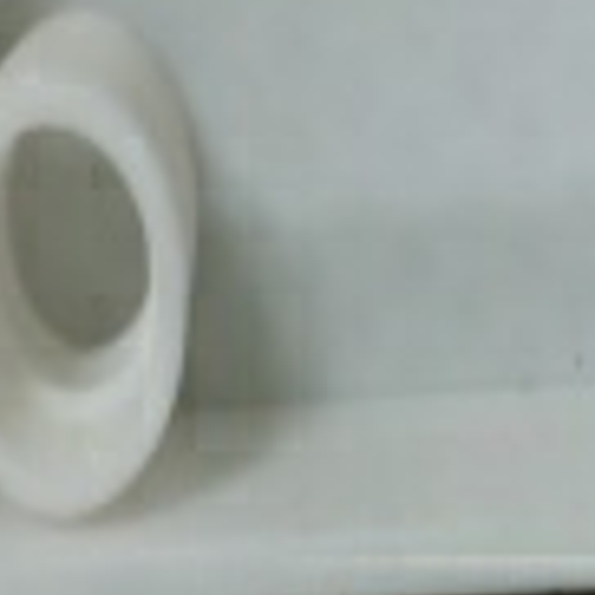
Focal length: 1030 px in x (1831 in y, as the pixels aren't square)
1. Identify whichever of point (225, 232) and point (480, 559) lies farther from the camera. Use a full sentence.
For point (225, 232) versus point (480, 559), the deeper object is point (225, 232).
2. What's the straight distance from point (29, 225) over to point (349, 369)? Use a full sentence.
Point (29, 225) and point (349, 369) are 4.9 cm apart.
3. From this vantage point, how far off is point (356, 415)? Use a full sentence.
Looking through the camera, point (356, 415) is about 15.5 cm away.
